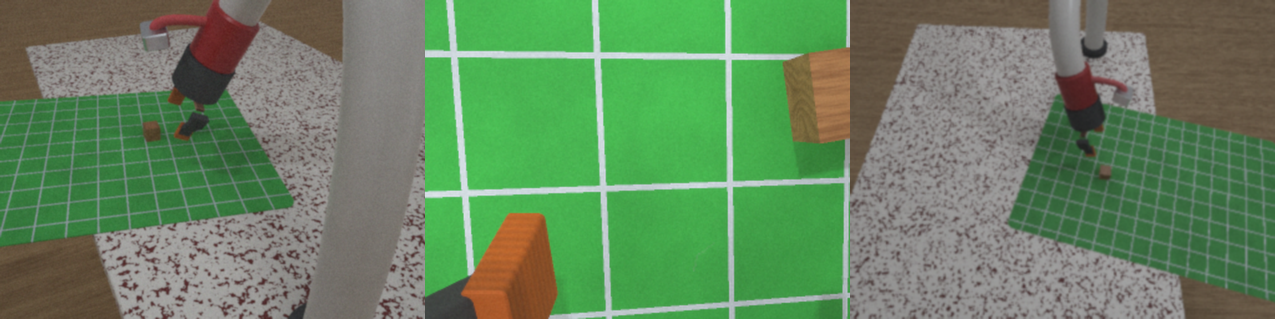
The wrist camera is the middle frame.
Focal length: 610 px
Distance from camera to the spot at pixel [687, 188]: does it exceed 0.15 metres? (Y/N)
Y.

How far away does the spot at pixel [717, 270] sit from the point where this was shot? Reply in plain English.
Approximately 0.201 metres.

Which is at a greater distance from the camera, the block at pixel [843, 93] or the spot at pixel [642, 293]? Reply in plain English.
That would be the spot at pixel [642, 293].

In this picture, how far from the camera is the spot at pixel [788, 240]? Reply in plain English.
Looks like 0.202 metres.

What's the camera depth reading for the spot at pixel [630, 278]? Reply in plain English.
Maybe 0.200 metres.

